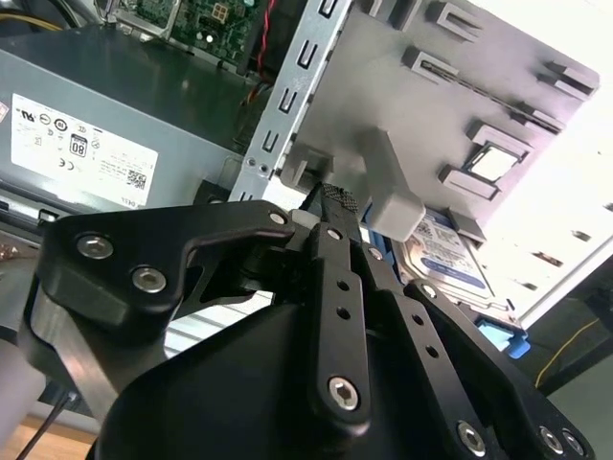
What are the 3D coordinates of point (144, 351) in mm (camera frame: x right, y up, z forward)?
(-30, -23, 70)

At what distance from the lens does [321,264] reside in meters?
0.10

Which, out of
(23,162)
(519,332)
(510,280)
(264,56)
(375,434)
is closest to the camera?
(375,434)

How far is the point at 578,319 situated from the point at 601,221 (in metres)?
1.49

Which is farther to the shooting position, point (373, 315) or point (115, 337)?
point (373, 315)

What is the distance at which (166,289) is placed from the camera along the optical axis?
71 millimetres

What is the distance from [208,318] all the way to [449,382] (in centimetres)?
45.8

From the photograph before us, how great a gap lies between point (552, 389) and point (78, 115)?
222.6 centimetres

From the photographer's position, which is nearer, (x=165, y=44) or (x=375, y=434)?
(x=375, y=434)

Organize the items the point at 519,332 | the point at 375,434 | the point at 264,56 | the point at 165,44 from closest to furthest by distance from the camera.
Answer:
the point at 375,434
the point at 264,56
the point at 519,332
the point at 165,44

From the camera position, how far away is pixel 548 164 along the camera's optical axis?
1.207ft

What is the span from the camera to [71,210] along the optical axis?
0.753 feet

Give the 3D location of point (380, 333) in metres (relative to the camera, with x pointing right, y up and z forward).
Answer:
(0.019, -0.027, 0.096)

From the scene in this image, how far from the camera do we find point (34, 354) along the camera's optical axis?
80mm

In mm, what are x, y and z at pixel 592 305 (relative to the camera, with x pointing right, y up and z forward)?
(1103, -295, 1440)

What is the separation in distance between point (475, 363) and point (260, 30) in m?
0.16

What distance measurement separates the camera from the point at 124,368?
6.5 centimetres

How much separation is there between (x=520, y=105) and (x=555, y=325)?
162.4 centimetres

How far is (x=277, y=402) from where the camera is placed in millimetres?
65

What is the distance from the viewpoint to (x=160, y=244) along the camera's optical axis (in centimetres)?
8.1

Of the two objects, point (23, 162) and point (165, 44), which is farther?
point (165, 44)

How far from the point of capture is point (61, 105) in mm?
196

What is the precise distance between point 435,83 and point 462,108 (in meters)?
0.03
